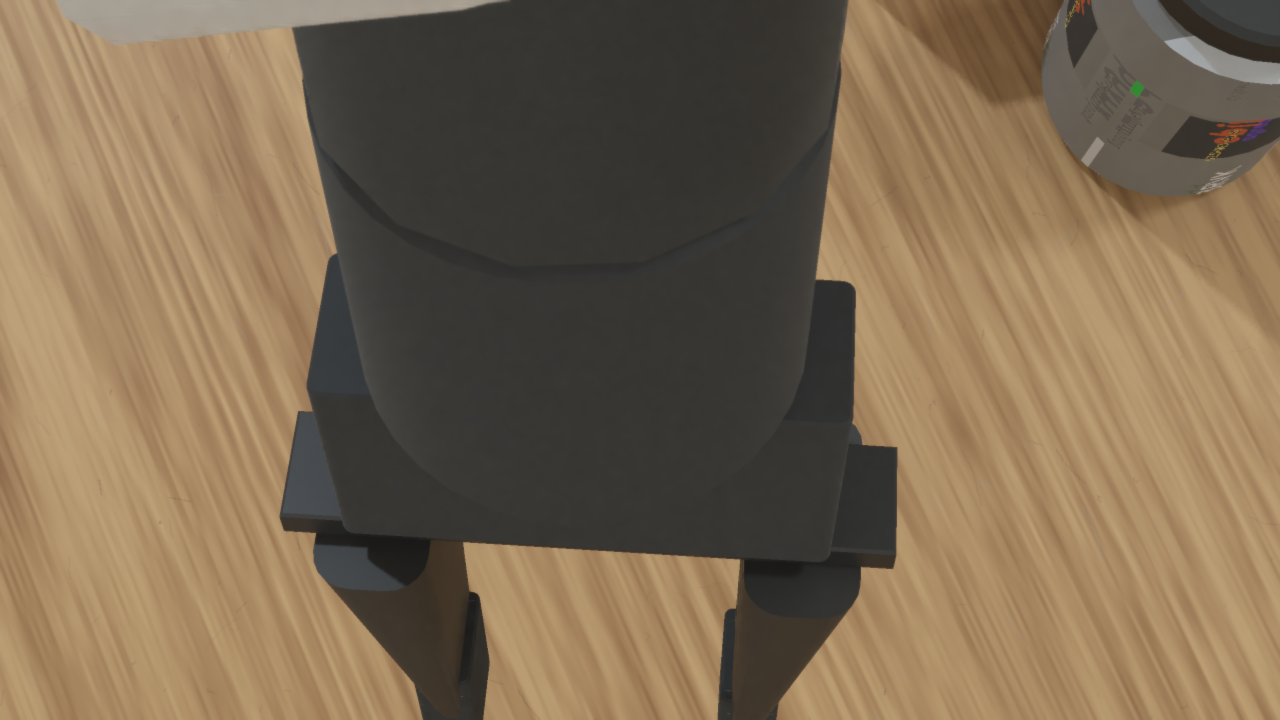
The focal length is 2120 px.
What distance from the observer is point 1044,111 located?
63.4 centimetres

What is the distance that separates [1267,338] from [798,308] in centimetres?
39.1

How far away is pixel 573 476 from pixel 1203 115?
331mm

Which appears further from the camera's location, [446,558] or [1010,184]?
[1010,184]

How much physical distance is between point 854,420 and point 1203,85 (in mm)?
145

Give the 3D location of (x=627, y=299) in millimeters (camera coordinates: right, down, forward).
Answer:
(-1, -7, 234)

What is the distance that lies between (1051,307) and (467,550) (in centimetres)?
18.5

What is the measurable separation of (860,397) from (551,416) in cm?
37.0

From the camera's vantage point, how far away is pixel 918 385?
0.619 m

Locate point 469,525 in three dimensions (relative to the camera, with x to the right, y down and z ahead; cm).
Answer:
(-2.6, 2.5, 32.5)

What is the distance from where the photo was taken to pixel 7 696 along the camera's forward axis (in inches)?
23.75

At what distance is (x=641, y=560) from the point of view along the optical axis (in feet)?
2.000

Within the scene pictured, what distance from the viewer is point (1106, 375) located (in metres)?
0.619

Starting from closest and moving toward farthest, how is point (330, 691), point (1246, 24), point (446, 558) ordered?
point (446, 558) < point (1246, 24) < point (330, 691)

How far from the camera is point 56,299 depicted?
625 millimetres

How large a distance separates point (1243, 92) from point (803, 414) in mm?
279

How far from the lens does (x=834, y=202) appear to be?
629 mm

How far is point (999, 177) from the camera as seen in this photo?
2.069 feet

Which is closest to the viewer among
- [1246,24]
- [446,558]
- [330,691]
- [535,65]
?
[535,65]

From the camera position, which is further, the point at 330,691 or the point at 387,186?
the point at 330,691

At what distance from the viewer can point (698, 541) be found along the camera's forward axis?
324 millimetres

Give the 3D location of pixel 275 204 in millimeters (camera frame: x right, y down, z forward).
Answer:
(-108, -46, 630)
